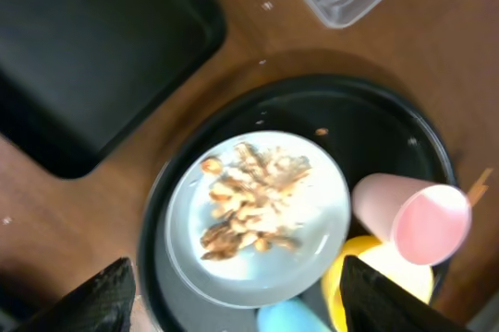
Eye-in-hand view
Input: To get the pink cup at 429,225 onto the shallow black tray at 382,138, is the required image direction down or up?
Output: up
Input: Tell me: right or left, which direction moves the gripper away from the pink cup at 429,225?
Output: left
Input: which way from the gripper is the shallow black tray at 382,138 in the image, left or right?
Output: right
